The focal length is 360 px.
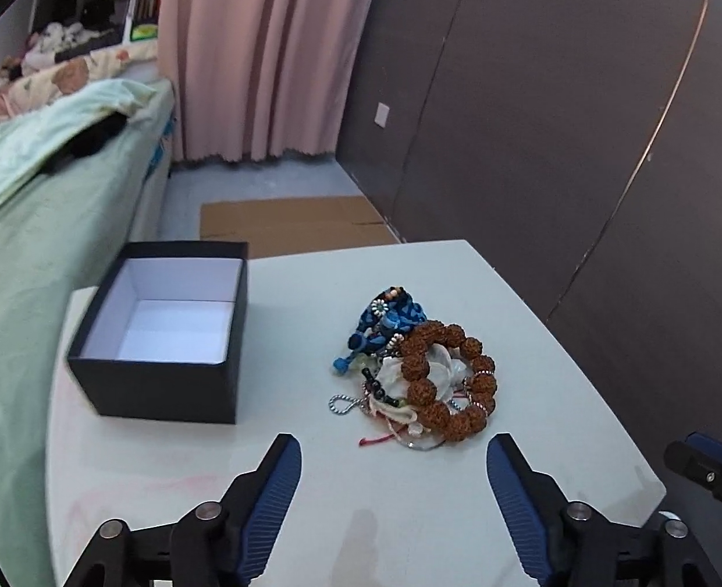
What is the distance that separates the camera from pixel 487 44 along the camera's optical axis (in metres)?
0.751

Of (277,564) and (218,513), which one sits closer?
(218,513)

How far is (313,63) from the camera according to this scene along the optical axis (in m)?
1.348

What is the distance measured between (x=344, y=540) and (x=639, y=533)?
15.5 cm

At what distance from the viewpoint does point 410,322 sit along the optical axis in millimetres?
265

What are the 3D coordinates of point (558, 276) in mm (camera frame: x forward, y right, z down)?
(671, 410, -47)

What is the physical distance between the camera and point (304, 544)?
6.08 inches

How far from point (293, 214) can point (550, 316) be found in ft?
3.131

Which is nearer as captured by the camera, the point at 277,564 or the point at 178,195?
the point at 277,564

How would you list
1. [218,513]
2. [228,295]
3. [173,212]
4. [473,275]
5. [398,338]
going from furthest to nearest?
1. [173,212]
2. [473,275]
3. [228,295]
4. [398,338]
5. [218,513]

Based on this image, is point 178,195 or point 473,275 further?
point 178,195

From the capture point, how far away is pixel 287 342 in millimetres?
264

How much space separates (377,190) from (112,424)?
1336 mm

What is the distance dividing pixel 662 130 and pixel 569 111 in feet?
0.711

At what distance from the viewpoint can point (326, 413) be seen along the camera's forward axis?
223 mm

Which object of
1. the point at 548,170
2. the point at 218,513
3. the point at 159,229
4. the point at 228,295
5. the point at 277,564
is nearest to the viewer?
the point at 218,513

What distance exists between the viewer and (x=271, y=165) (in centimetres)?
163.7

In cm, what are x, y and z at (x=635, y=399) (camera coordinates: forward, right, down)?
(49.8, 50.5, 17.9)

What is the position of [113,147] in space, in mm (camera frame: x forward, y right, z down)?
(553, -500, -314)

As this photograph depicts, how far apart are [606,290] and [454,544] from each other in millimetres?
593

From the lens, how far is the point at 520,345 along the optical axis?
0.303 meters

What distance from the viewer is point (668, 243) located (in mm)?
432

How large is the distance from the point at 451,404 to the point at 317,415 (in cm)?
9.5
